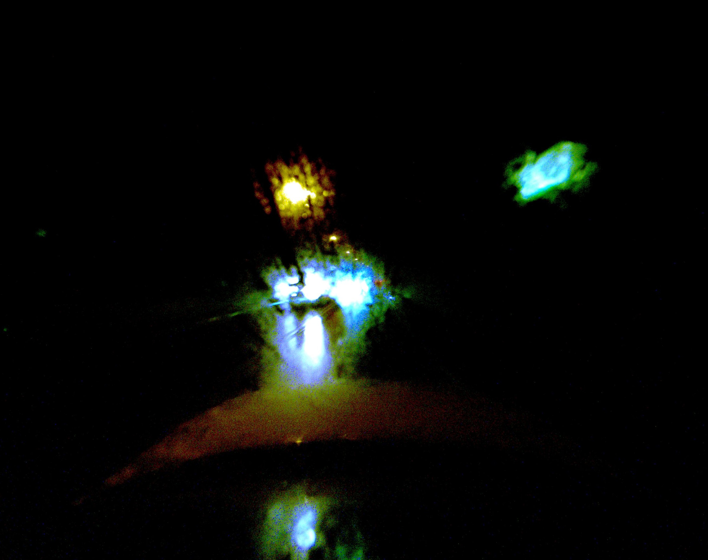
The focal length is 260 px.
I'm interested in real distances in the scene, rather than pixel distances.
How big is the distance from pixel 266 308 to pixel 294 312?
5.37 feet

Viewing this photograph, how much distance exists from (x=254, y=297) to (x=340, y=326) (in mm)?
10059

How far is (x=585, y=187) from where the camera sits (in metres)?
3.65

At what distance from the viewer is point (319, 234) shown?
66.4 feet

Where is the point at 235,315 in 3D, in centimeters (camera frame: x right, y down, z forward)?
(-549, 161, 1179)

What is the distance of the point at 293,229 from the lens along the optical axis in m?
17.9

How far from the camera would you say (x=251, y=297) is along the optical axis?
55.7 feet

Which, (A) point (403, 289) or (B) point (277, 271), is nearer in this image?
(B) point (277, 271)

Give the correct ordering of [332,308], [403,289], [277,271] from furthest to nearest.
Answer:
1. [403,289]
2. [277,271]
3. [332,308]

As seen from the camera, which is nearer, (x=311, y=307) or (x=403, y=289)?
(x=311, y=307)

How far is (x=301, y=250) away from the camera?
2677cm

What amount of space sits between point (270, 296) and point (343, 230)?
23.5 ft

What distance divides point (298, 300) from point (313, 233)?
5.95 metres

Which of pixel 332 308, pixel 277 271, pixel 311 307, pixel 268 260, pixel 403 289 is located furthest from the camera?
pixel 403 289

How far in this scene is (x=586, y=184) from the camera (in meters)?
3.63

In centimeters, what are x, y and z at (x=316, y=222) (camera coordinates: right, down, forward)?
(-247, -314, 1526)

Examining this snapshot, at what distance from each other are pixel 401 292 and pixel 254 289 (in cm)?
1276

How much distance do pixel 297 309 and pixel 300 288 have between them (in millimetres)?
1239

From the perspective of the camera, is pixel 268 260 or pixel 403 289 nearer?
pixel 268 260

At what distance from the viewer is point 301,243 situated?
75.7 feet

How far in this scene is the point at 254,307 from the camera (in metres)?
13.9

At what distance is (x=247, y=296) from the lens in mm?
16268

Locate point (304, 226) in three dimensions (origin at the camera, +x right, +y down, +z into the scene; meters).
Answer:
(-3.52, -3.32, 17.12)
